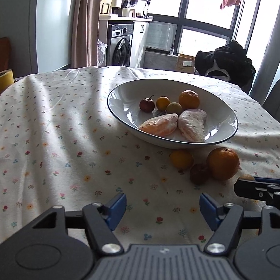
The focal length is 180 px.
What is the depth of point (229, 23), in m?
2.025
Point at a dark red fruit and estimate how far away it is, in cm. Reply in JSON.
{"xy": [199, 173], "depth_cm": 20.0}
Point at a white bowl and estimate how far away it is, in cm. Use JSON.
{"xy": [122, 89], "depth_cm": 29.0}
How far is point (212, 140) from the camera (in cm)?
24.7
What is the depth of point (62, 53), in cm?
86.1
